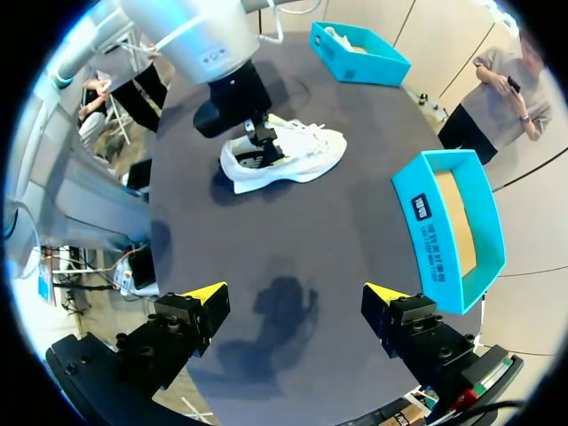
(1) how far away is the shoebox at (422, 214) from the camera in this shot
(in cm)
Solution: 35.6 cm
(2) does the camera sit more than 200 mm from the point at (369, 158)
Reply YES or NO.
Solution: YES
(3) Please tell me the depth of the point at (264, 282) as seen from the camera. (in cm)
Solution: 37.0 cm
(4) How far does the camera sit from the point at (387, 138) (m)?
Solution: 0.481 m
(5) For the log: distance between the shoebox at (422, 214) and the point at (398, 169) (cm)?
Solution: 16.6 cm
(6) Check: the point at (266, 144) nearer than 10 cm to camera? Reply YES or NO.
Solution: NO
